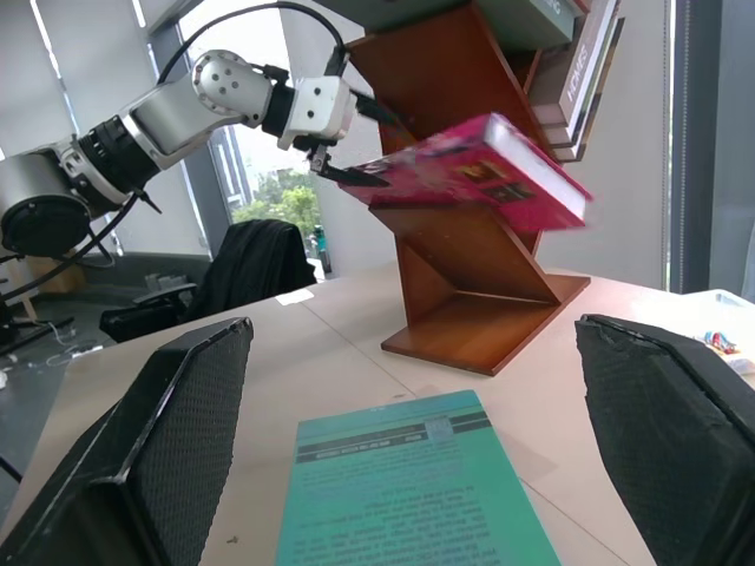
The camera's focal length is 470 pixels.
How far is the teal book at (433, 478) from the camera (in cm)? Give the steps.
Real size ≈ 16.8 cm
Endpoints: (290, 478), (517, 478)
Size in pixels = 517 − 290 = 227 px
Distance = focal length × real size ÷ size in pixels = 470 × 16.8 ÷ 227 = 34.8 cm
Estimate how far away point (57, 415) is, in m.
0.56
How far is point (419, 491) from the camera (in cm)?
32.2
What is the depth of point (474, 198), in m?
0.43
